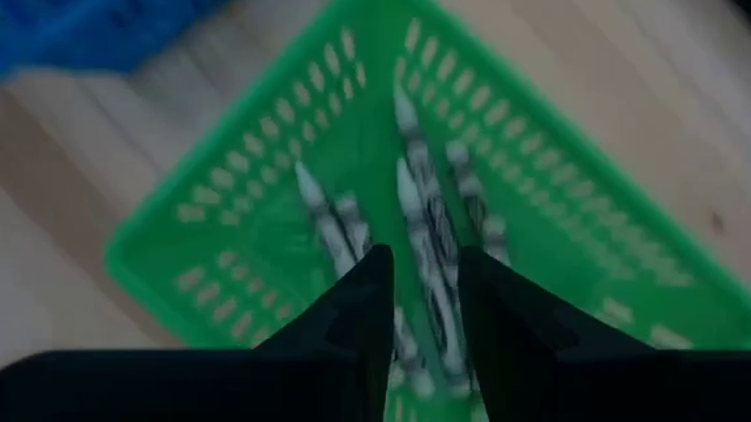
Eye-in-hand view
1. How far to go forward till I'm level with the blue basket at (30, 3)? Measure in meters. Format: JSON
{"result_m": 0.063}
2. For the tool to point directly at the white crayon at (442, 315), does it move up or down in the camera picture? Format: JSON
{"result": "down"}
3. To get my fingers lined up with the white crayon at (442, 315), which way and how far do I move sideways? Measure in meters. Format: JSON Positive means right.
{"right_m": 0.010}
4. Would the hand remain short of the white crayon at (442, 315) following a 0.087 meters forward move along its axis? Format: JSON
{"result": false}
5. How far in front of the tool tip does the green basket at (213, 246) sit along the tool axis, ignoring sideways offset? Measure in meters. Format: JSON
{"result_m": 0.035}
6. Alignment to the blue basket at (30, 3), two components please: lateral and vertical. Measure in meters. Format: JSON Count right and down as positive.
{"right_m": -0.134, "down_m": -0.065}
